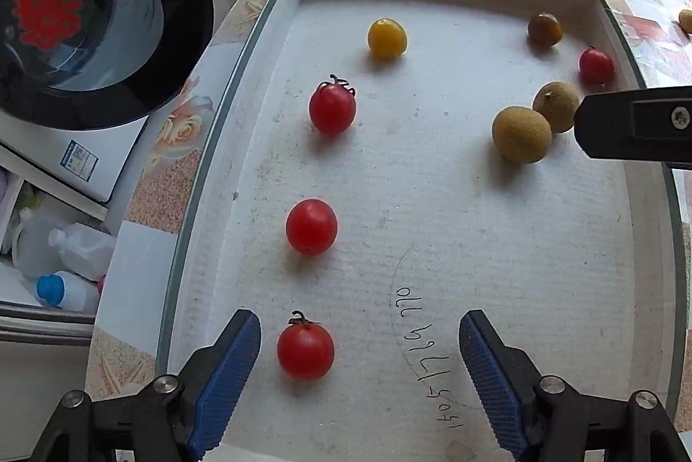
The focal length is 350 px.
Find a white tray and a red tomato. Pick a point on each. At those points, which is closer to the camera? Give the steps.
White tray: pixel (238, 76), depth ≈ 14.3 cm
Red tomato: pixel (305, 350), depth ≈ 11.7 cm
Compare the depths: 11.7 < 14.3
Answer: red tomato
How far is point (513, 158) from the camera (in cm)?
13.9
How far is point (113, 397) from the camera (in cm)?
13.1
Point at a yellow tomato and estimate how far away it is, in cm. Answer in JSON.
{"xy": [387, 38], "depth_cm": 16.0}
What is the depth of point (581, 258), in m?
0.137
